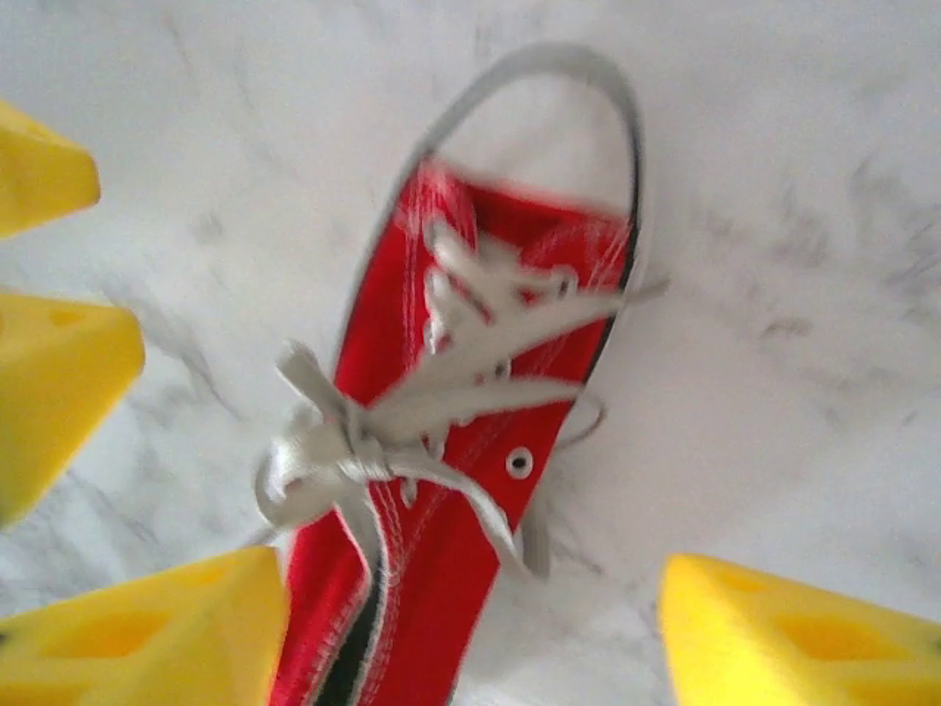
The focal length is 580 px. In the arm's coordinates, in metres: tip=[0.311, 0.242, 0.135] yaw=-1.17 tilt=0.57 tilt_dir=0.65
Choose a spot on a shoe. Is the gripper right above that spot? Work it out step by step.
Shoe: pixel (441, 574)
Where the gripper would land: (515, 514)
Gap right in the image: about -0.021 m
Gap up in the image: about -0.017 m
Image right, in the arm's axes = (cos(yaw), sin(yaw)) = (cos(-1.17), sin(-1.17)) = (0.390, -0.921)
Image up, in the arm's axes = (-sin(yaw), cos(yaw)) = (0.921, 0.390)
Move = gap right * image right + gap up * image up = -0.021 * (0.390, -0.921) + (-0.017) * (0.921, 0.390) = (-0.024, 0.013) m
New position = tip + move = (0.311, 0.242) + (-0.024, 0.013) = (0.287, 0.255) m
Length of the move = sqrt((-0.024)^2 + 0.013^2) = 0.027 m
Lined up (within 0.02 m)? 0.027 >= 0.02, so no
